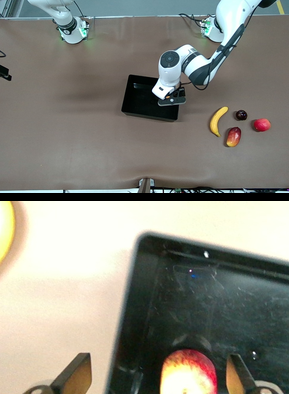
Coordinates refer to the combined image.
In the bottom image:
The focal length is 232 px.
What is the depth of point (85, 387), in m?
0.141
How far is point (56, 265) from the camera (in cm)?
33.2
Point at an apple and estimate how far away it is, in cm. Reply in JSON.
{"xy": [187, 383], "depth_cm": 24.7}
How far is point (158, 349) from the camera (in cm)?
31.6
